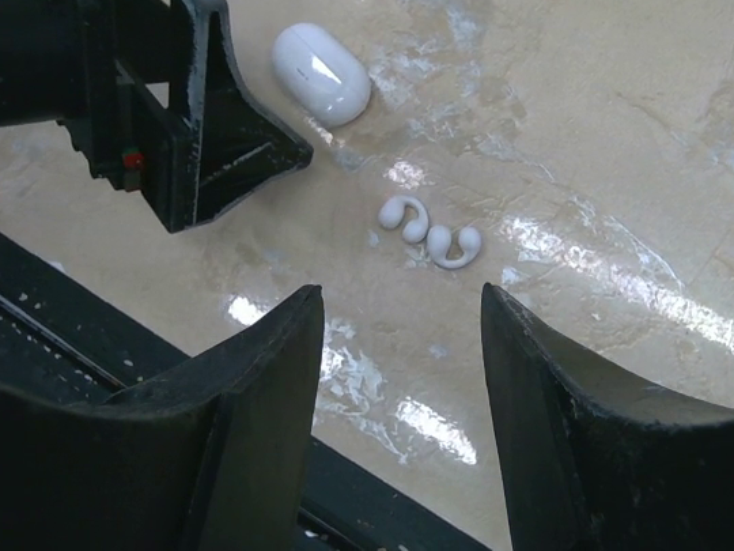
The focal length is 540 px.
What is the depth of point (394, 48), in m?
0.312
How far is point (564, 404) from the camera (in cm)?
7.2
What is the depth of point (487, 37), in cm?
30.2
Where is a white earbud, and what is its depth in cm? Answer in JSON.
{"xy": [392, 211], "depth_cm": 28.3}
